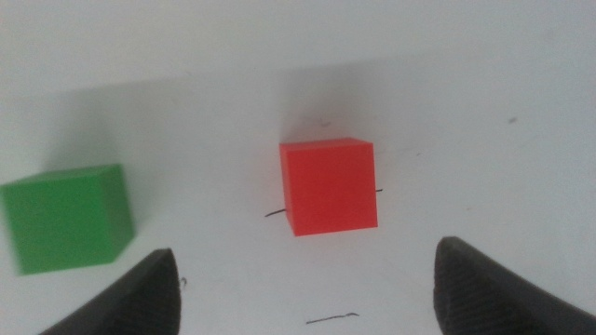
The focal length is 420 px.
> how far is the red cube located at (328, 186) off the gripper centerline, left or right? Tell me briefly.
0.010 m right, roughly.
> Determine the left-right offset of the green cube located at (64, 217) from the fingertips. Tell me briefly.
Close to 0.124 m left.
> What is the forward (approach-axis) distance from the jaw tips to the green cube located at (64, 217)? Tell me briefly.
0.094 m.
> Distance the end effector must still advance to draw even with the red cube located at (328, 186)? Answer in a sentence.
It's 0.089 m.
